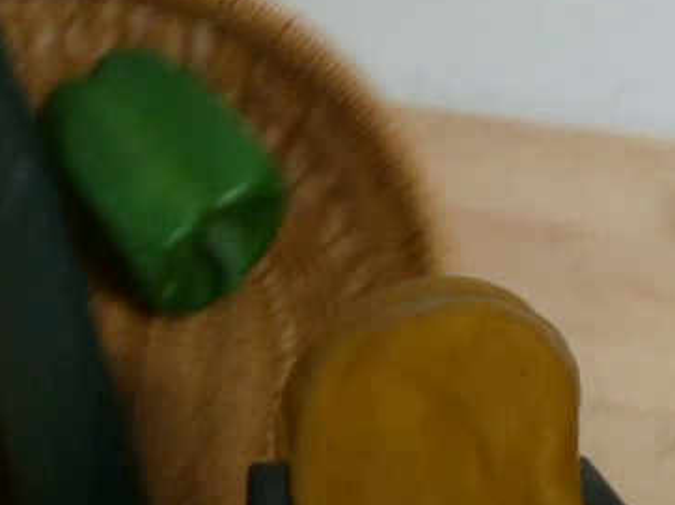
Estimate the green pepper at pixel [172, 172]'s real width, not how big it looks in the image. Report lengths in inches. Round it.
Approximately 2 in.
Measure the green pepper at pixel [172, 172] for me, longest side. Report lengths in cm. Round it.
Best guess, 9 cm.
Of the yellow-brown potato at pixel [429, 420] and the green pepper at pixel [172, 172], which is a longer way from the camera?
The farther one is the green pepper.
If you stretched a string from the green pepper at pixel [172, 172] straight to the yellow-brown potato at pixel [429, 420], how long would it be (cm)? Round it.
Close to 22 cm.
